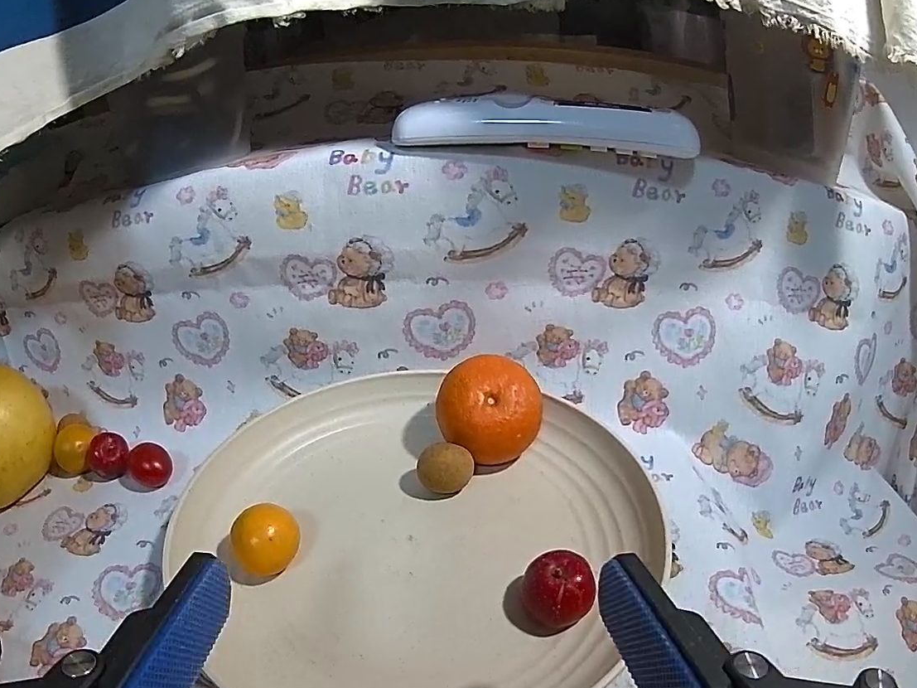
If each had a box made to fit it snugly and you swapped their boxes, which would not fit in its new box, the large orange @ [490, 402] or the small brown fruit @ [445, 466]?
=> the large orange
Would tapping the bear-print cloth @ [753, 327] from the right move it closer to the middle of the image?
=> yes
Which half, bottom or top, does the bear-print cloth @ [753, 327] occupy after the frame is given a three-quarter turn clockwise?
=> top
